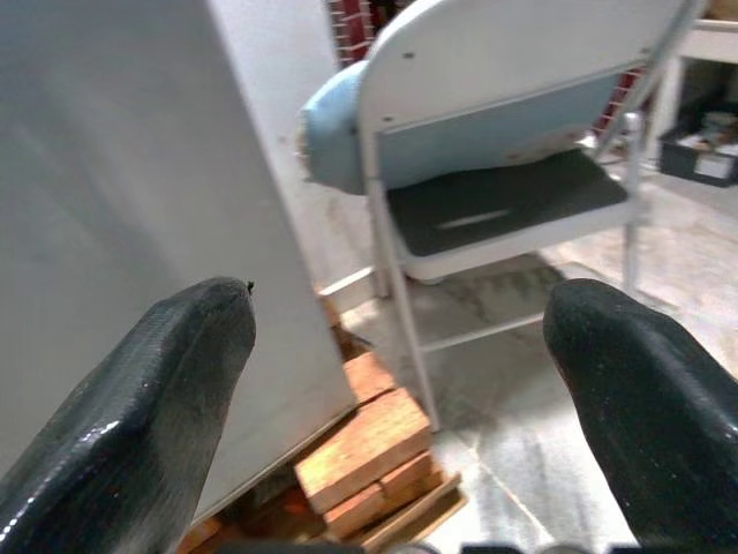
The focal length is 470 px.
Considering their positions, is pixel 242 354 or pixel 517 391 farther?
pixel 517 391

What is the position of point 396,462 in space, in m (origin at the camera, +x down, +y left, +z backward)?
(0.297, -0.038, -0.757)

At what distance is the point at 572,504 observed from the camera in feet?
2.569

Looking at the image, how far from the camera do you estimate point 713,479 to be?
0.058m

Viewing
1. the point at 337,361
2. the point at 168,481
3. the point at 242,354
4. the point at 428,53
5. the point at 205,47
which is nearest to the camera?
the point at 168,481

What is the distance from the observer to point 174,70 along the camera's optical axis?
40.8 centimetres

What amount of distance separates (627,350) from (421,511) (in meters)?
0.814

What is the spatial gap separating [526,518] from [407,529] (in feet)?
0.659

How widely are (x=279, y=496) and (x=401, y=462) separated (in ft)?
0.882

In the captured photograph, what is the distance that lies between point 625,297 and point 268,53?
35.37 inches

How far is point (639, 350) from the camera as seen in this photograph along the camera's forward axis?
0.071 m

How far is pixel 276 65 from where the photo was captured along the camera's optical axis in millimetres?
861

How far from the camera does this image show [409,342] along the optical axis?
836 millimetres

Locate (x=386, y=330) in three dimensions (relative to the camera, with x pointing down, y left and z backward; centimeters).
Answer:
(12.7, -3.5, -115.0)

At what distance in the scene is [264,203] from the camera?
517mm

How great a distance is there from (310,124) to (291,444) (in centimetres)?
49.0

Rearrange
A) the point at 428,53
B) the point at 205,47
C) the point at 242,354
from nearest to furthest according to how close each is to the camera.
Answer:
the point at 242,354
the point at 205,47
the point at 428,53

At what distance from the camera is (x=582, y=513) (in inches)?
30.33

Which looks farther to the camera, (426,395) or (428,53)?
(426,395)

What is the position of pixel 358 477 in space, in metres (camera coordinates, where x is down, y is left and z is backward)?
(0.310, 0.023, -0.728)

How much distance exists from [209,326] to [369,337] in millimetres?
1071

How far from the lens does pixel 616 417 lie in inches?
2.99

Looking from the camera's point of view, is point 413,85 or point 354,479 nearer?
point 413,85
